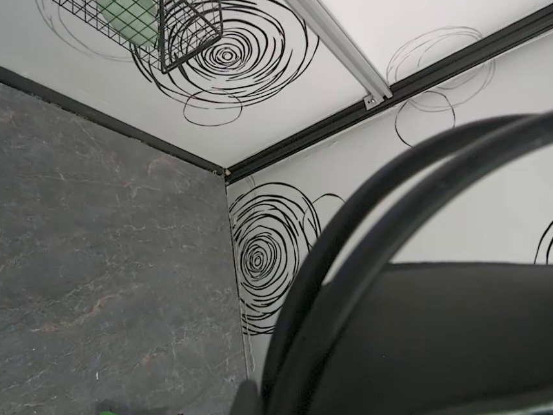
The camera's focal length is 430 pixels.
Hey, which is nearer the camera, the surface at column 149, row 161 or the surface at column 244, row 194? the surface at column 149, row 161
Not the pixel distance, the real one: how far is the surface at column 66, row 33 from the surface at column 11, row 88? 11.3 cm
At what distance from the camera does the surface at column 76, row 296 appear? 63.3 cm
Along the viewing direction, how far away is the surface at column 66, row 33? 62.5 cm
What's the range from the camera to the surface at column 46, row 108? 67.2 cm
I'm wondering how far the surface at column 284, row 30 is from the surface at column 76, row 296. 49.6 cm
